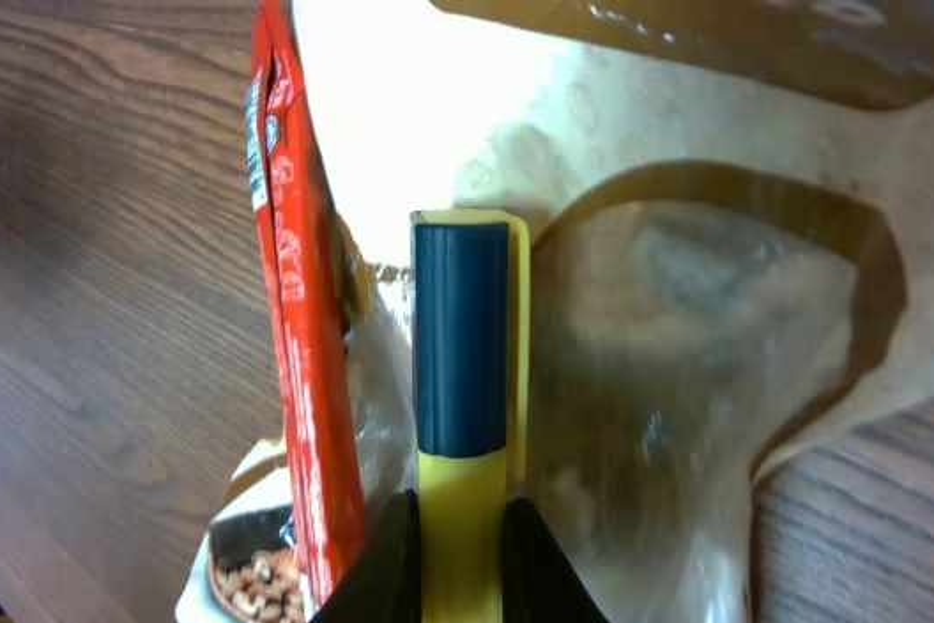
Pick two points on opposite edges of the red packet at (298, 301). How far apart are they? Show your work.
Real size ≈ 1.4 cm
Endpoints: (271, 305), (335, 297)
Size in the image = √((335 − 271)² + (305 − 297)²) = 64 px
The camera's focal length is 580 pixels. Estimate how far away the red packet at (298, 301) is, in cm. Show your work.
Distance from the camera = focal length × real size ÷ size in the image = 580 × 1.4 ÷ 64 = 12.7 cm
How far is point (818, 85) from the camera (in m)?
0.088
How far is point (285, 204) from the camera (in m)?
0.119
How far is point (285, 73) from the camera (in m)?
0.120
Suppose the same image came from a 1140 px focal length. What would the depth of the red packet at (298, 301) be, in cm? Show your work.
Distance from the camera = focal length × real size ÷ size in the image = 1140 × 1.4 ÷ 64 = 24.9 cm
